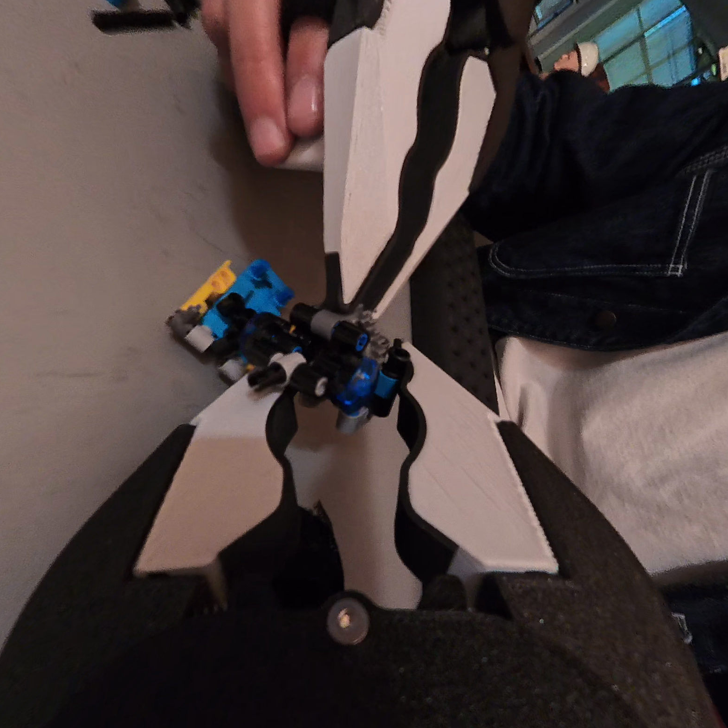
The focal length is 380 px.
ok so the spot at pixel (531, 226) and the spot at pixel (173, 49), which one is further away from the camera in this shot
Reply in plain English.
Answer:
Of the spot at pixel (531, 226) and the spot at pixel (173, 49), the more distant from the viewpoint is the spot at pixel (531, 226).
Out of the spot at pixel (495, 195) and the spot at pixel (28, 28), which is closer in? Reply in plain English.
Answer:
Depth-wise, of the spot at pixel (495, 195) and the spot at pixel (28, 28), the nearer is the spot at pixel (28, 28).
How far off is the spot at pixel (507, 284) from whoever took this picture? Reply in plain English.
Answer:
The spot at pixel (507, 284) is at a depth of 395 mm.
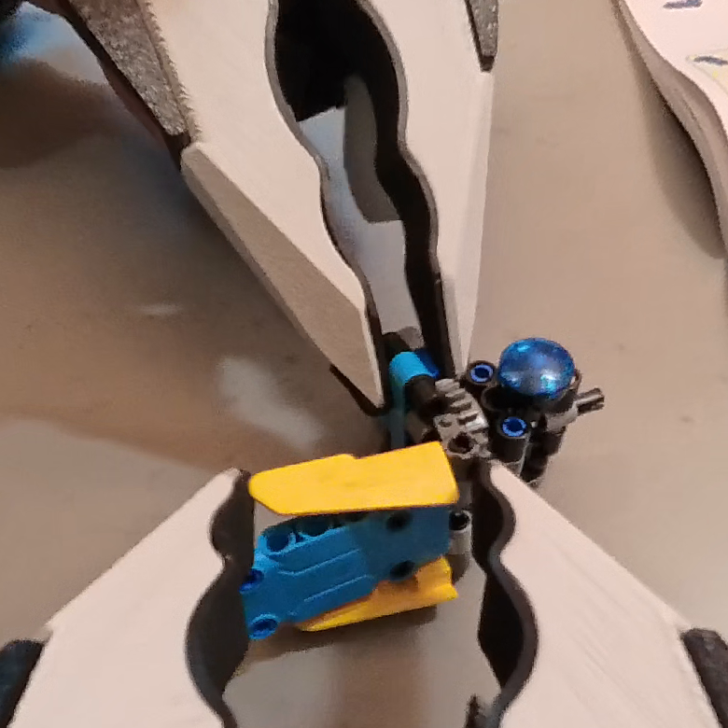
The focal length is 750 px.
ok so the spot at pixel (688, 153) and the spot at pixel (458, 12), which one is further away from the camera in this shot
Reply in plain English.
Answer:
Of the spot at pixel (688, 153) and the spot at pixel (458, 12), the more distant from the viewpoint is the spot at pixel (688, 153).
Out of the spot at pixel (392, 253) and the spot at pixel (29, 165), which is closer in? Reply in plain English.
Answer:
Depth-wise, of the spot at pixel (392, 253) and the spot at pixel (29, 165), the nearer is the spot at pixel (392, 253).
How far off is the spot at pixel (315, 279) from whoever took this picture? Reply in plain English.
Answer:
The spot at pixel (315, 279) is at a depth of 163 mm.
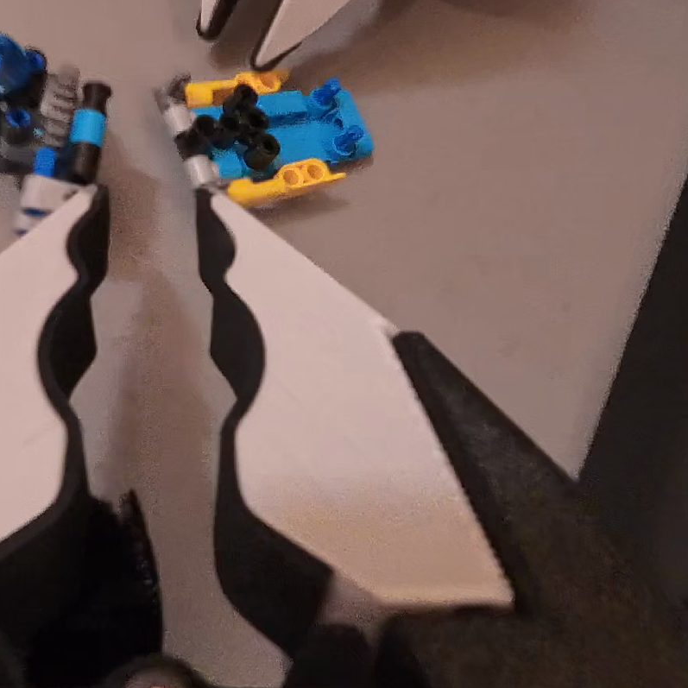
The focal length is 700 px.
ok so the spot at pixel (413, 665) and the spot at pixel (110, 162), which one is further away from the camera in this shot
Reply in plain English.
Answer:
Of the spot at pixel (413, 665) and the spot at pixel (110, 162), the more distant from the viewpoint is the spot at pixel (110, 162).
Out of the spot at pixel (53, 626) and the spot at pixel (379, 406), which is closer in? Reply in plain English.
Answer:
Depth-wise, of the spot at pixel (53, 626) and the spot at pixel (379, 406), the nearer is the spot at pixel (379, 406).
How far off is the spot at pixel (66, 615) from whoever took this picture? Reply in plain English.
Answer:
The spot at pixel (66, 615) is at a depth of 162 mm.
